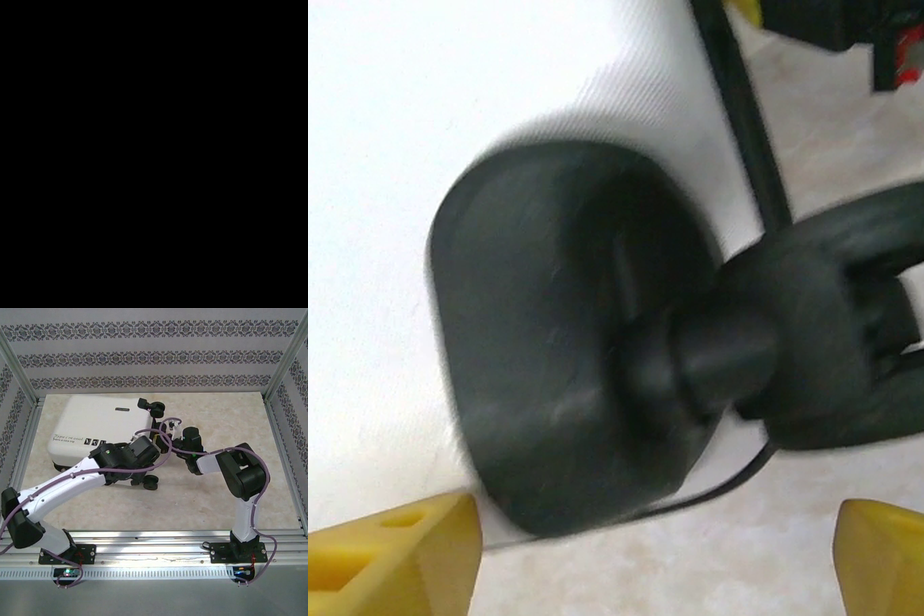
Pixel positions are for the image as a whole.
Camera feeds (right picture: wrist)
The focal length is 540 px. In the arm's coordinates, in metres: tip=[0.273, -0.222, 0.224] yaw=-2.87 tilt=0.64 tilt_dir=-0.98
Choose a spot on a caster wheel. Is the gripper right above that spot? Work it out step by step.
Caster wheel: pixel (905, 326)
Spot straight below the gripper: (742, 447)
Error right in the picture ≈ 0.042 m
Error up in the picture ≈ 0.034 m
Picture right, in the arm's axes = (cos(yaw), sin(yaw)) = (cos(-2.87), sin(-2.87)) = (-0.963, -0.268)
Picture up, in the arm's axes = (-sin(yaw), cos(yaw)) = (0.268, -0.963)
Move = error right * picture right + error up * picture up = 0.042 * (-0.963, -0.268) + 0.034 * (0.268, -0.963) = (-0.031, -0.044) m
Target = tip + move = (0.273, -0.222) + (-0.031, -0.044) = (0.242, -0.266) m
Distance to move = sqrt((-0.031)^2 + (-0.044)^2) = 0.054 m
Lined up (within 0.02 m)? 0.054 >= 0.02, so no
